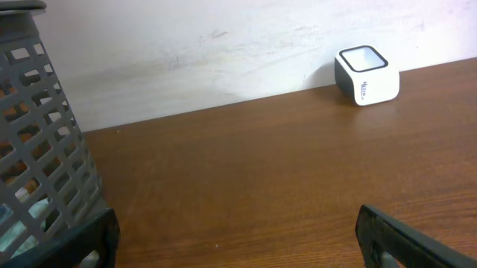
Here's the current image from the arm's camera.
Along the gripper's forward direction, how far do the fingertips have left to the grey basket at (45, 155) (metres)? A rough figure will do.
0.15m in the pointing direction.

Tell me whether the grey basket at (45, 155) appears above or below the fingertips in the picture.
The grey basket at (45, 155) appears above the fingertips in the picture.

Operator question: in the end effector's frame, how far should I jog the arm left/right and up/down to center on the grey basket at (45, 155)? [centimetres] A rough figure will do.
In gripper coordinates, pointing the fingers straight at the grey basket at (45, 155) calls for a shift of 20cm to the left and 6cm down.

